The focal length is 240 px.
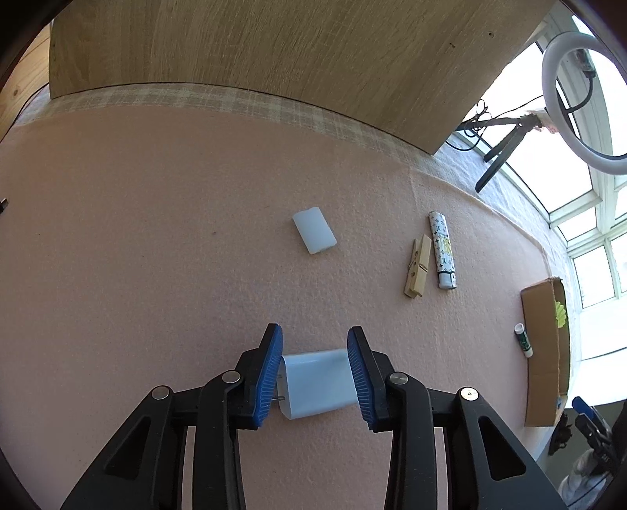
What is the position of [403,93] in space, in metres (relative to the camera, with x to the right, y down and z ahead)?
(0.101, -0.199, 0.209)

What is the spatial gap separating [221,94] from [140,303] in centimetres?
20.6

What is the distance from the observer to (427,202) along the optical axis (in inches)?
9.52

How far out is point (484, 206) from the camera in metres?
0.315

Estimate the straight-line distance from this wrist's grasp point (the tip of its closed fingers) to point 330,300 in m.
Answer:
0.033

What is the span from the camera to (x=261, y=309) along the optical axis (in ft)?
0.458

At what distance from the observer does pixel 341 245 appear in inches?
6.93

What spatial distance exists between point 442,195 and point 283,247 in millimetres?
222

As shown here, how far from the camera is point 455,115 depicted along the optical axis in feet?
0.746

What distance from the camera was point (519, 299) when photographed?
11.41 inches

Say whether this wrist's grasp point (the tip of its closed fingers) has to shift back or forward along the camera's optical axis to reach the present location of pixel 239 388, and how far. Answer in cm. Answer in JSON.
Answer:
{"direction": "back", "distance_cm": 5.5}

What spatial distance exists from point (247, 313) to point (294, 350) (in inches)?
1.42

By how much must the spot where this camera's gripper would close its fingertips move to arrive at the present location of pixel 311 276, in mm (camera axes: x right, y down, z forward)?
(-2, -29, 29)

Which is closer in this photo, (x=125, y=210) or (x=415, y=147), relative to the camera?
(x=125, y=210)

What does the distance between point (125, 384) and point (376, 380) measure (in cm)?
13.2

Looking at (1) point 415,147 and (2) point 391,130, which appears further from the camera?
(1) point 415,147

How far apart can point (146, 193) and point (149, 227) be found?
1.08 inches

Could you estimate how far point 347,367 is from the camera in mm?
124

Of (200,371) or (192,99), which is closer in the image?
(200,371)

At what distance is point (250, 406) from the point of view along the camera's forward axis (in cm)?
6.8

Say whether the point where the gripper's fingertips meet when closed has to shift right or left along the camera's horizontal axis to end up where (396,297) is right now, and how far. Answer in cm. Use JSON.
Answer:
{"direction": "right", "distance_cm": 6.5}

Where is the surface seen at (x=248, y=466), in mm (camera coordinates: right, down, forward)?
(-40, 119, 104)

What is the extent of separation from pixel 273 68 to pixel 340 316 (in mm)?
239

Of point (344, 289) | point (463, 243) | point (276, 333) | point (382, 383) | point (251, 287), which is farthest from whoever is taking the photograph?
point (463, 243)

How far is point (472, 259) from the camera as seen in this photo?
9.83 inches

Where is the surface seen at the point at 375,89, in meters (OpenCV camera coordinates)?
(0.066, -0.195, 0.206)

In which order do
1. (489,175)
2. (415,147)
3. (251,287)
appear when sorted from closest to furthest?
(251,287) → (415,147) → (489,175)
